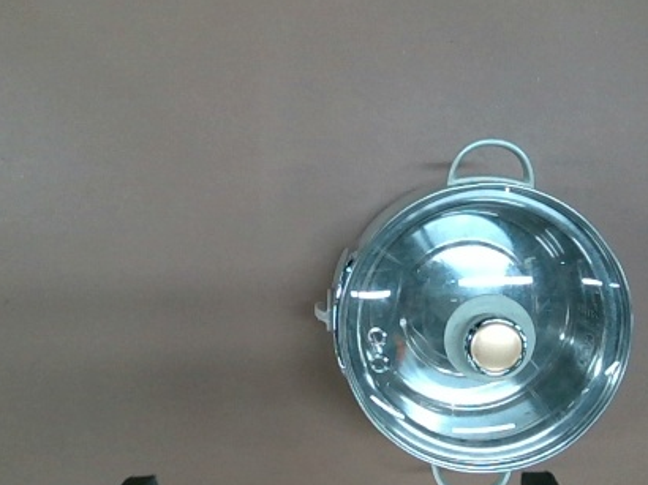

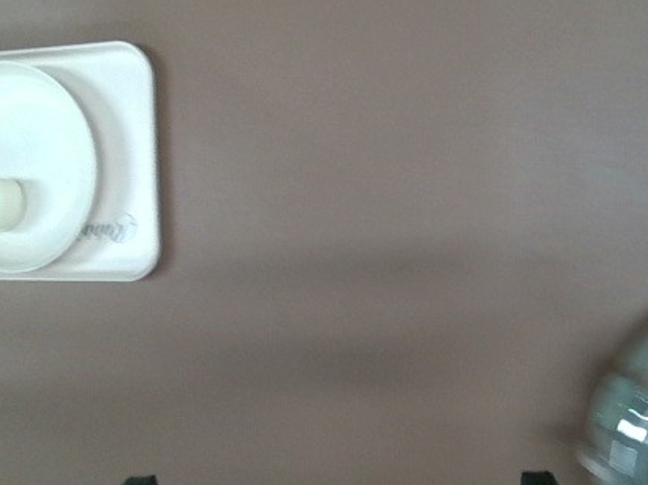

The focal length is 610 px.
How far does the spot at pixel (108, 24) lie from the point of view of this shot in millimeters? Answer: Approximately 590 millimeters.
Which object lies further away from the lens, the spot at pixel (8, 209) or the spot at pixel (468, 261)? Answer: The spot at pixel (8, 209).
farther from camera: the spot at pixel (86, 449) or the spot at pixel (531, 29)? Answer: The spot at pixel (86, 449).
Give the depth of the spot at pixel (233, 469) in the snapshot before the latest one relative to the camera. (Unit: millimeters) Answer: Approximately 642 millimeters.
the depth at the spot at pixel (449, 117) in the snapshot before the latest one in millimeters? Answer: Approximately 599 millimeters.
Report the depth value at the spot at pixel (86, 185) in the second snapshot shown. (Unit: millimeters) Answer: Approximately 591 millimeters.
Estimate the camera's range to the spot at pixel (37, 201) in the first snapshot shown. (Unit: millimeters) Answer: Approximately 645 millimeters.
